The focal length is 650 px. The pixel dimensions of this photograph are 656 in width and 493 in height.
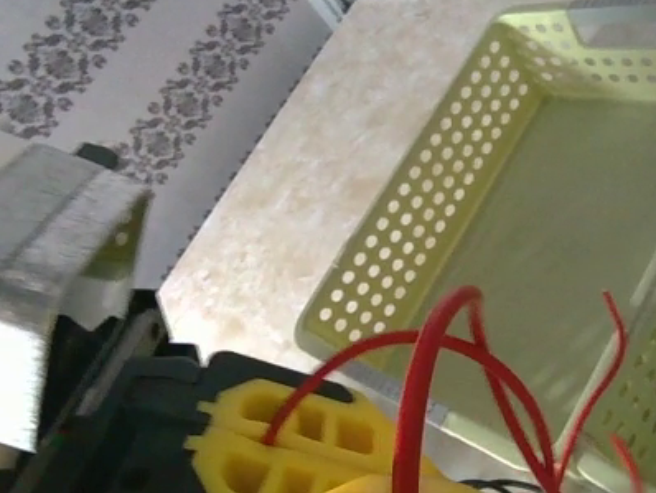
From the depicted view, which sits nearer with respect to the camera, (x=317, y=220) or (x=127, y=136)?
(x=317, y=220)

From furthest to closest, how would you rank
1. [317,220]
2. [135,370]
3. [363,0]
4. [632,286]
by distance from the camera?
1. [363,0]
2. [317,220]
3. [632,286]
4. [135,370]

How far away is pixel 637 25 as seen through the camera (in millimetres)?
405

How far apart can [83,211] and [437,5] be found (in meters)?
0.655

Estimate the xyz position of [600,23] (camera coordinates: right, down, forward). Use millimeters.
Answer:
(183, -150, 422)

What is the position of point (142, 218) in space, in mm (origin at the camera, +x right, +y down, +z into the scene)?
(-39, -6, 143)

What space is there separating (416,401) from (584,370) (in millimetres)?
323

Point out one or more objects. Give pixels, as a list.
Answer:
- red cable [426, 370]

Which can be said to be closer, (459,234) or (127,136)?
(459,234)

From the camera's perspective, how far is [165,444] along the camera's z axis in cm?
15.1

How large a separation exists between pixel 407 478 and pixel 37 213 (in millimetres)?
78

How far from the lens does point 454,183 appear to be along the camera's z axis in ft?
1.590

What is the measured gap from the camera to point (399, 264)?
472 millimetres

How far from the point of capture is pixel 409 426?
0.274ft

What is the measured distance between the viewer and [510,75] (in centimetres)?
49.6

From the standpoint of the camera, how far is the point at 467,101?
477 mm

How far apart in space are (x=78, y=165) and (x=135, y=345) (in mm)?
68

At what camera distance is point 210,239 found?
73.2 centimetres
